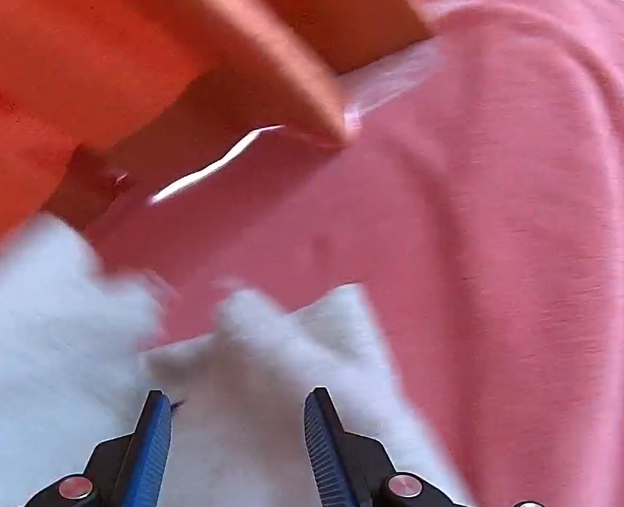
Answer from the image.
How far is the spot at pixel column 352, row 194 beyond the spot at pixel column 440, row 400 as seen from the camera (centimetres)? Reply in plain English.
9.1 cm.

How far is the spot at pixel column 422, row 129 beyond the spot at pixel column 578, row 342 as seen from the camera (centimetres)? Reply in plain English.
10.8 cm.

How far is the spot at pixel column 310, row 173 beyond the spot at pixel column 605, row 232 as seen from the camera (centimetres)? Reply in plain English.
12.3 cm.

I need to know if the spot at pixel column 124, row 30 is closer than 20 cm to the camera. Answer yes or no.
No

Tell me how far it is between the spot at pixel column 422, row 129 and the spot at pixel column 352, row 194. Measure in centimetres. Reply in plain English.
It's about 6.0 cm.

